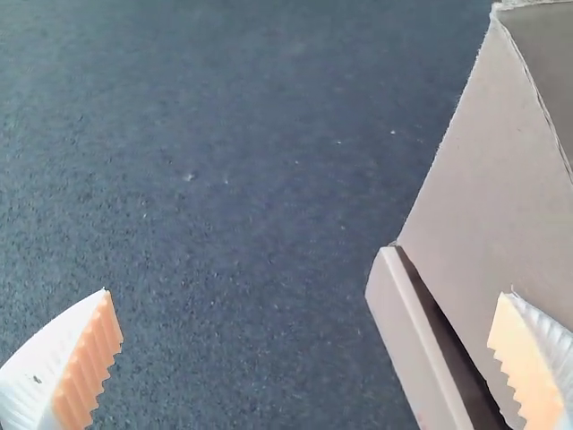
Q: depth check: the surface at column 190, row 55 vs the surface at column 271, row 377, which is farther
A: The surface at column 190, row 55.
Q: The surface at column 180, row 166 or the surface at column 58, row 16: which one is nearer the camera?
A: The surface at column 180, row 166.
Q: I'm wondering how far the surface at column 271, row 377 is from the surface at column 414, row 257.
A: Roughly 0.112 meters.
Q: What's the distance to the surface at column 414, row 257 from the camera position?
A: Roughly 0.192 meters.
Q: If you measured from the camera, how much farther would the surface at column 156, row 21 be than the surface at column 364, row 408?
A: Roughly 0.085 meters.
